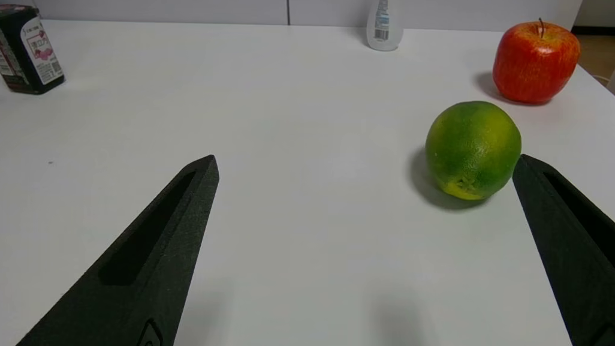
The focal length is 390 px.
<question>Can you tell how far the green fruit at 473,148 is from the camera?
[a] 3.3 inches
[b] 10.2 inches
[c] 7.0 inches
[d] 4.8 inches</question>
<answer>b</answer>
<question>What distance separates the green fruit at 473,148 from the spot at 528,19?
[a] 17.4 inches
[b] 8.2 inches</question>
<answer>a</answer>
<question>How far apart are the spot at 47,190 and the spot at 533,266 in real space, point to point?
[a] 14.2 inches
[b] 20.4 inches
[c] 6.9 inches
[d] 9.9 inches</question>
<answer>a</answer>
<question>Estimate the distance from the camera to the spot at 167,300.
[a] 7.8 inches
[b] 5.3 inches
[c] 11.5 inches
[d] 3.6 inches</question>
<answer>d</answer>
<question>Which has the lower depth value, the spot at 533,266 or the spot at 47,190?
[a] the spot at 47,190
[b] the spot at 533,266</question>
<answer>b</answer>
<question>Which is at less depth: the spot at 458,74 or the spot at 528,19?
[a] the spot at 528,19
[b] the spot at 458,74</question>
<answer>b</answer>
